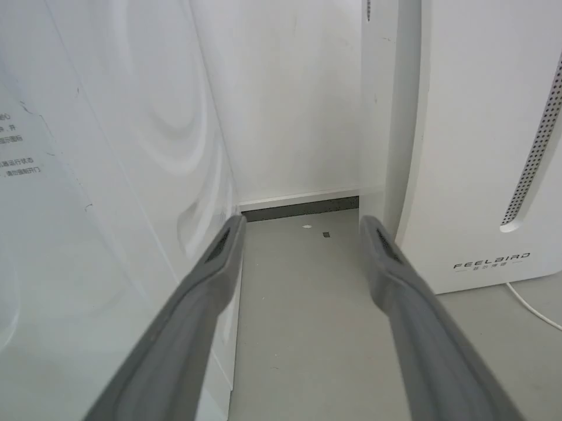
### How far is point (245, 207) from me, looking through this camera in inches? Number only.
31.6

### Judging from the image, how far is point (71, 111) from point (366, 32) in inches? Number only.
15.9

### Nearer to camera: point (366, 32), or point (71, 111)?
point (71, 111)

### Say which is nearer to the lens: point (136, 355) or point (545, 282).
point (136, 355)

### Nearer to camera: point (167, 272), or point (191, 230)?
point (167, 272)

